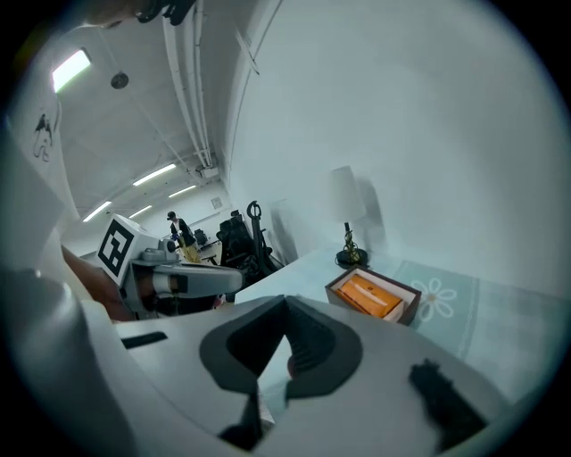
### Which is the more distant of the surface at <165, 226> and the surface at <409, 256>? Reply in plain English.
The surface at <165, 226> is the farther one.

### Does the surface at <261, 248> or the surface at <275, 253> sit farther from the camera? Reply in plain English.
That would be the surface at <275, 253>.

### How far from the camera would you say the surface at <264, 269> is? Reply in plain English.
Maybe 3.9 feet.

### Along the viewing direction, how far away is the surface at <381, 200>? Reply in plain English.
1.4 feet, roughly.

### Where along the depth axis is the surface at <165, 193>, counting from the camera? Reply in plain English.
Its depth is about 12.8 feet.

### How far apart, point to point, are the surface at <261, 248> and the surface at <165, 226>? Reply in plain English.
roughly 16.4 feet

